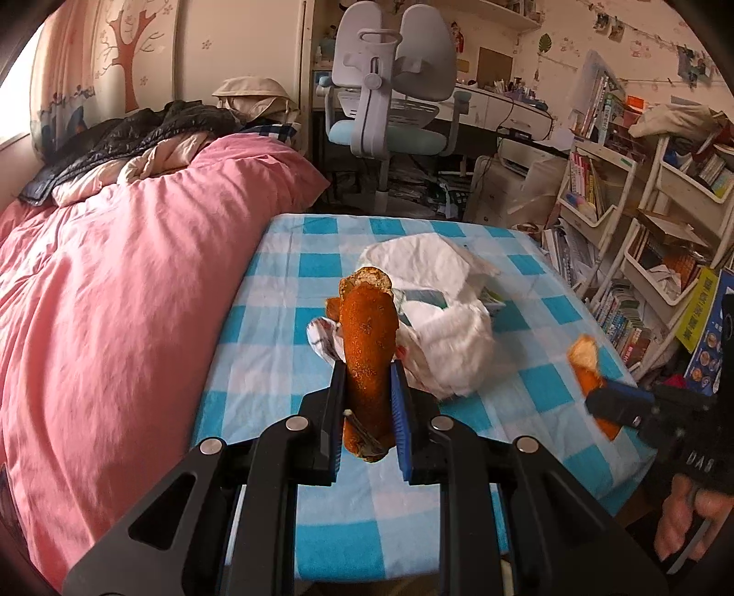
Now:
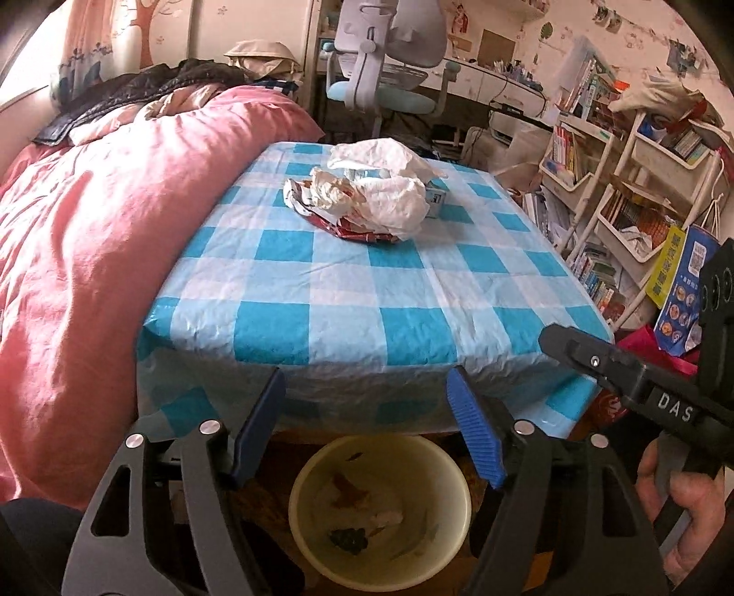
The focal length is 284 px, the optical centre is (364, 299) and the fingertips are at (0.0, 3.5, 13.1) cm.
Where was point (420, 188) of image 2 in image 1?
[487, 322]
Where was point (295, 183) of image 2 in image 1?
[322, 324]
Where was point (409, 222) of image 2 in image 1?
[476, 376]
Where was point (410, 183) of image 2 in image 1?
[474, 316]
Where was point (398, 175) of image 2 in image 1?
[456, 300]
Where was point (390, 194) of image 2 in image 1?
[453, 341]
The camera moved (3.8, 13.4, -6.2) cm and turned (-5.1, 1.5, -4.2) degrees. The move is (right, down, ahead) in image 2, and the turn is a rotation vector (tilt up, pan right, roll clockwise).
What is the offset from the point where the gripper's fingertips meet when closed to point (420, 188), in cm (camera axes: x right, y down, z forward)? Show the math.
Same point in image 1: (487, 322)
Lens distortion: too large to triangulate
Depth ≈ 30.6 cm
Right of the camera ≈ 6.5 cm
Down from the camera ≈ -12.8 cm
From the fingertips = (right, down, depth) - fingertips = (6.5, -12.8, 30.6) - (0.0, 3.5, 13.1) = (6.5, -16.3, 17.5) cm
Is that point where the fingertips would close? no
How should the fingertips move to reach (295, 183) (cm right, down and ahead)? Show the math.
Same point in image 1: (322, 324)
Lens distortion: too large to triangulate
Depth ≈ 31.0 cm
Right of the camera ≈ -8.2 cm
Down from the camera ≈ -13.8 cm
From the fingertips = (right, down, depth) - fingertips = (-8.2, -13.8, 31.0) - (0.0, 3.5, 13.1) = (-8.2, -17.3, 17.9) cm
Is that point where the fingertips would close? no
